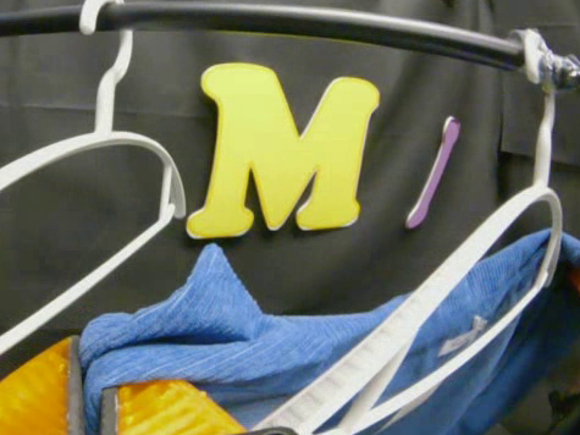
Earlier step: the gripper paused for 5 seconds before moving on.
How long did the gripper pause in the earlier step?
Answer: The gripper paused for 5 seconds.
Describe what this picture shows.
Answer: White hangers hang from a black rail in front of dark fabric with a yellow letter M and a thin purple piece on it, while a blue corduroy garment sits below near orange gripper fingers.
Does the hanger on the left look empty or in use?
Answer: The hanger on the left looks empty.
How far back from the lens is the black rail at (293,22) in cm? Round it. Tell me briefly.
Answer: Looks like 16 centimeters.
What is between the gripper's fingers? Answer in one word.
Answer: Garment
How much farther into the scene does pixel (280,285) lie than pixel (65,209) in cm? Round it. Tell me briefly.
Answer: Close to 27 centimeters.
